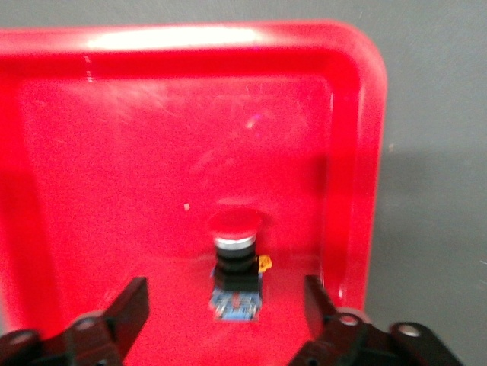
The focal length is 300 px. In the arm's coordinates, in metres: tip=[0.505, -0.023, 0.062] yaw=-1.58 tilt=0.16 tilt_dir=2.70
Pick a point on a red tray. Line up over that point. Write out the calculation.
Red tray: at (114, 152)
Going straight down, the gripper lands at: (233, 269)
Error right in the image ≈ -0.086 m
Error up in the image ≈ 0.075 m
Image right, in the arm's axes = (cos(yaw), sin(yaw)) = (cos(-1.58), sin(-1.58)) = (-0.009, -1.000)
Image up, in the arm's axes = (-sin(yaw), cos(yaw)) = (1.000, -0.009)
Move = error right × image right + error up × image up = -0.086 × (-0.009, -1.000) + 0.075 × (1.000, -0.009) = (0.076, 0.085) m
New position = tip + move = (0.505, -0.023) + (0.076, 0.085) = (0.581, 0.062) m
Distance to move = √(0.076² + 0.085²) = 0.114 m
Lined up before the move (within 0.02 m)? 0.114 ≥ 0.02, so no
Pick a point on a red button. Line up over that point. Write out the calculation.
Red button: at (235, 228)
Going straight down, the gripper lands at: (233, 269)
Error right in the image ≈ 0.002 m
Error up in the image ≈ 0.027 m
Image right, in the arm's axes = (cos(yaw), sin(yaw)) = (cos(-1.58), sin(-1.58)) = (-0.009, -1.000)
Image up, in the arm's axes = (-sin(yaw), cos(yaw)) = (1.000, -0.009)
Move = error right × image right + error up × image up = 0.002 × (-0.009, -1.000) + 0.027 × (1.000, -0.009) = (0.027, -0.002) m
New position = tip + move = (0.505, -0.023) + (0.027, -0.002) = (0.532, -0.025) m
Distance to move = √(0.027² + (-0.002)²) = 0.027 m
Lined up before the move (within 0.02 m)? 0.027 ≥ 0.02, so no
